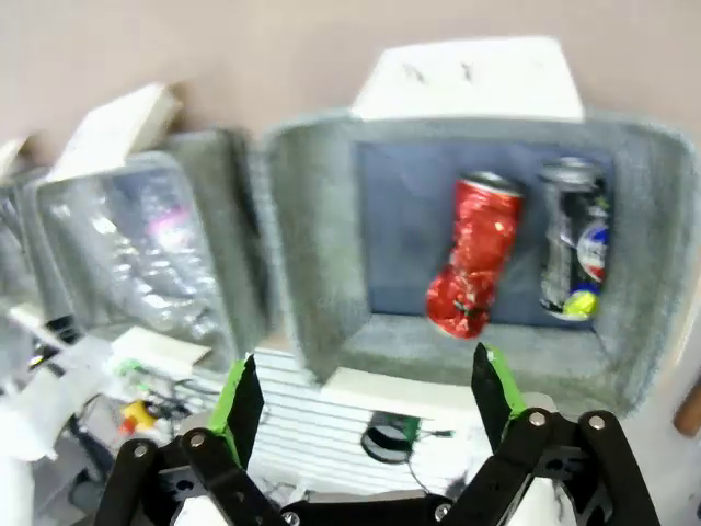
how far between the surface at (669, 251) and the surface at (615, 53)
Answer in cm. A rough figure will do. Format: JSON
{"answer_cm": 16}
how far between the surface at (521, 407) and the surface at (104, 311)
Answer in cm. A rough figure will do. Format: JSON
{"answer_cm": 54}
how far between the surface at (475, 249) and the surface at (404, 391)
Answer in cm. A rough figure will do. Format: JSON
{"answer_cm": 13}
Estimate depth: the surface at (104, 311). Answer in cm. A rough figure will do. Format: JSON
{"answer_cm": 48}
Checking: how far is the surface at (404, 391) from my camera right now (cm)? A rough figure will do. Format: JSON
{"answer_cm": 32}
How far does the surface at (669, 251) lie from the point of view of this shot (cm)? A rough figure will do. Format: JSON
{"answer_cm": 21}
